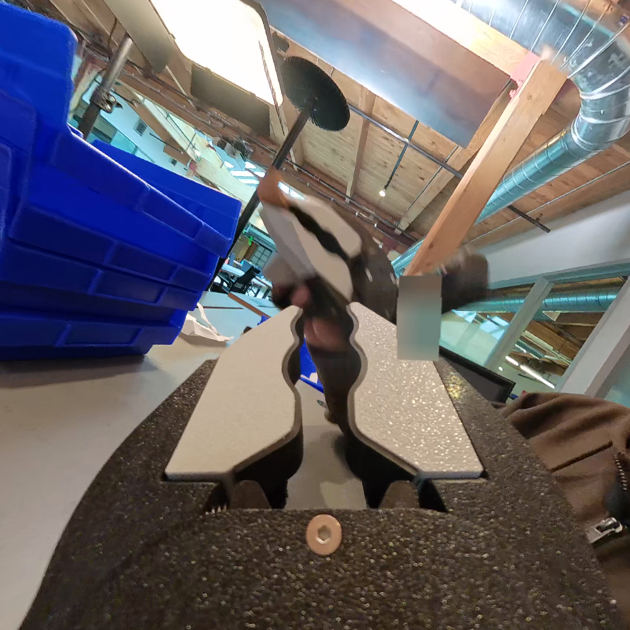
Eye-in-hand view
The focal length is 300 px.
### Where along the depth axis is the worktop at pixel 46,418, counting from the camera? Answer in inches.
8.5 in

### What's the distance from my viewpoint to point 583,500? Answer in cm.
24.0 cm

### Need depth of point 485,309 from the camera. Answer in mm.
4627 mm

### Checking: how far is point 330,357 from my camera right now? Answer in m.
0.275 m

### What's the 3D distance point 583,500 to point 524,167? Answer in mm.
2669 mm

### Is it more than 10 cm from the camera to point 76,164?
yes

